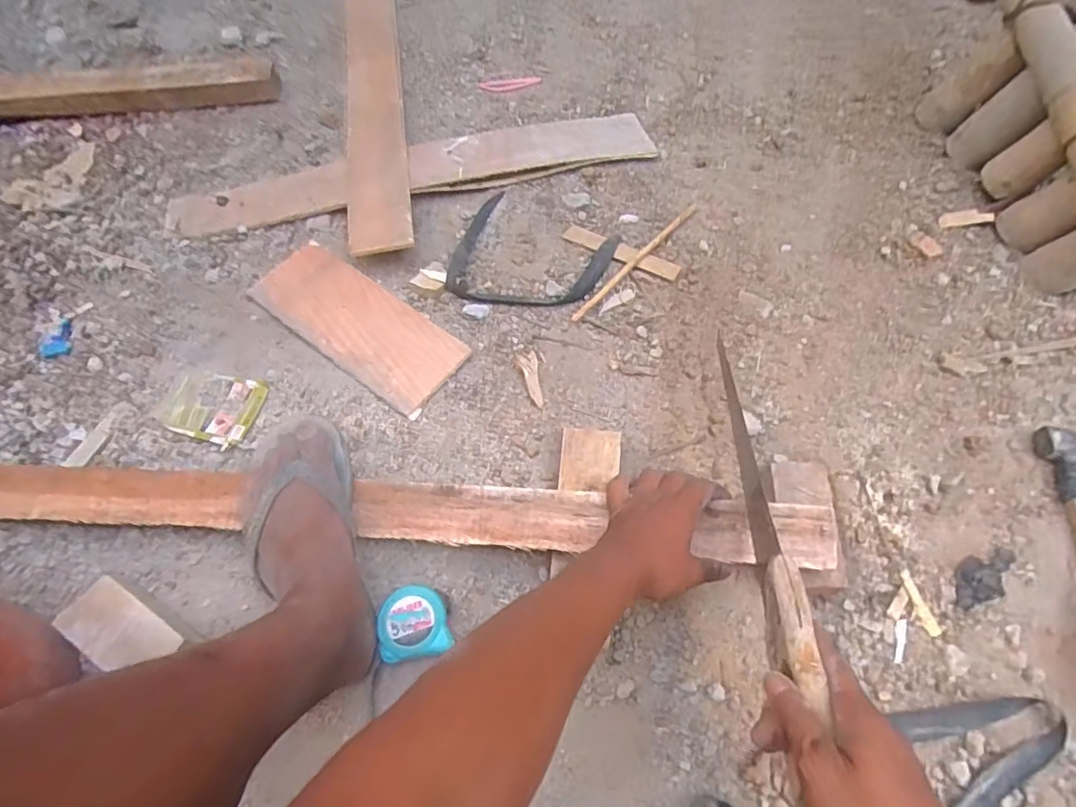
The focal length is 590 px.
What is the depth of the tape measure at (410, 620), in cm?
55.7
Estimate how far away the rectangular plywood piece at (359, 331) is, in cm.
72.6
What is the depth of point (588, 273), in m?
0.751
